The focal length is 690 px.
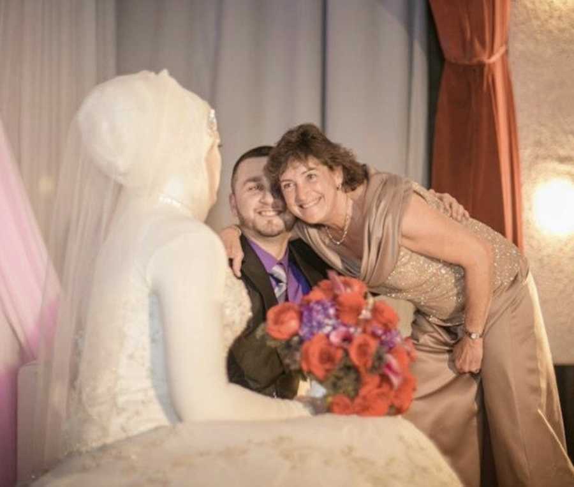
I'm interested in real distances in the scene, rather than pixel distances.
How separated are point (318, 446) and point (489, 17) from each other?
267 cm

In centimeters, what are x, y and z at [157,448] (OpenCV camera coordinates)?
(-27, 43, 146)

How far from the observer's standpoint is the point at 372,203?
2371 millimetres

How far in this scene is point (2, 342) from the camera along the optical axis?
2.65 metres

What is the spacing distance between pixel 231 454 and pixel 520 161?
277 centimetres

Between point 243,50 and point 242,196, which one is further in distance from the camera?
point 243,50

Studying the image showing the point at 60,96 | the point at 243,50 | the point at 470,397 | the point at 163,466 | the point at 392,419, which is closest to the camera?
the point at 163,466

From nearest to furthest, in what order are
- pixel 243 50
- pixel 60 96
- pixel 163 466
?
pixel 163 466
pixel 60 96
pixel 243 50

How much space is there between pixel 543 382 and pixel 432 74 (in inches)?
75.1

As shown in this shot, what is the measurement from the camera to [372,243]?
92.1 inches

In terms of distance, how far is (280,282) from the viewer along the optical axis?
2.64 metres

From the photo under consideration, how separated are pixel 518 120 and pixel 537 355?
5.46 ft

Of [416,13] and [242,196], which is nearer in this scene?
[242,196]

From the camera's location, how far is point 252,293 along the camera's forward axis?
239 cm

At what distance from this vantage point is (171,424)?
1589mm

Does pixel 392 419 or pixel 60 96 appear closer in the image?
pixel 392 419

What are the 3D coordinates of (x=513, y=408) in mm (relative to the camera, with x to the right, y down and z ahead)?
(817, 597, 2510)

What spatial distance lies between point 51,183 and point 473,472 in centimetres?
210

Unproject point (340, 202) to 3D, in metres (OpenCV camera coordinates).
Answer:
(0.19, -0.15, 2.46)

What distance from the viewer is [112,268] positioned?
168 centimetres

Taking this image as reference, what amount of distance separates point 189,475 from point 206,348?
9.9 inches

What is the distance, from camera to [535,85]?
378 centimetres

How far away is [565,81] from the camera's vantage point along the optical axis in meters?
3.80
